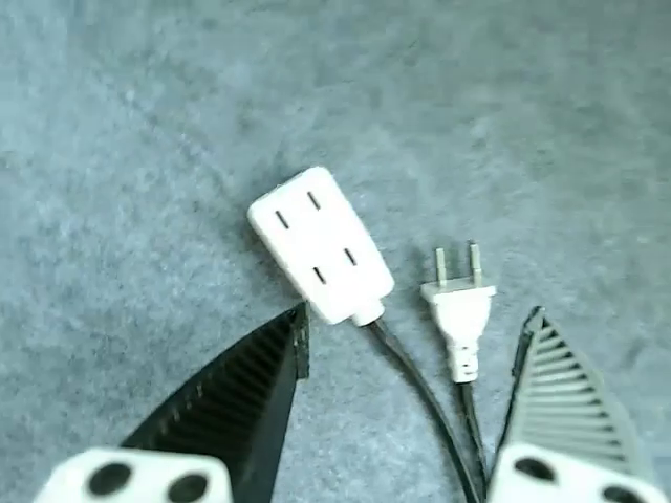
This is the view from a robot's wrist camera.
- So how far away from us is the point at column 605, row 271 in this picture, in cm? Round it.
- about 18 centimeters
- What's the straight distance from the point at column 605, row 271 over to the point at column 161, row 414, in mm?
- about 168 millimeters
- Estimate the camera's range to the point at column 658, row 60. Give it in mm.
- about 177 millimeters
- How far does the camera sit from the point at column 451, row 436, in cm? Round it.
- about 19 centimeters
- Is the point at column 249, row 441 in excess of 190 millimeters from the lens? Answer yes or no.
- no
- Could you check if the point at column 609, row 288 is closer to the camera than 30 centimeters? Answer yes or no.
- yes
